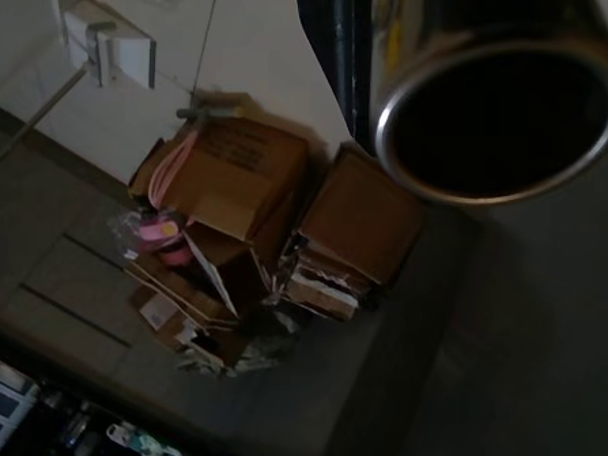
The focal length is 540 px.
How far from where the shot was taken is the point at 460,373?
2.956 feet

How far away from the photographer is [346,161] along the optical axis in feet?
4.221

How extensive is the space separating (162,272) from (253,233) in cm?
27.5

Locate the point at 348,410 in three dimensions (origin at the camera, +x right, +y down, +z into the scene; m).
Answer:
(0.091, 0.367, 1.103)

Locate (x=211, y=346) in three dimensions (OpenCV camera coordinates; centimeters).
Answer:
(-24.2, 31.1, 147.1)

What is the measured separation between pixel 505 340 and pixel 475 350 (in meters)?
0.068

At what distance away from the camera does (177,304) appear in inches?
53.56

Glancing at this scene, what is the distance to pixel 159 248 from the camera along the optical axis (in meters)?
1.367

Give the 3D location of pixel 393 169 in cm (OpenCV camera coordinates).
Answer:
(1.1, -0.7, 6.6)

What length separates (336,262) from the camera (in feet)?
4.176

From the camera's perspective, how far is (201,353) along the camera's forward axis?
1494 millimetres

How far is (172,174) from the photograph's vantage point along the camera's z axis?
1332 millimetres

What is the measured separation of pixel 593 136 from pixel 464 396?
876 millimetres

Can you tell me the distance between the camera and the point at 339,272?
126.9 centimetres

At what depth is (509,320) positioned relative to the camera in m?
0.861
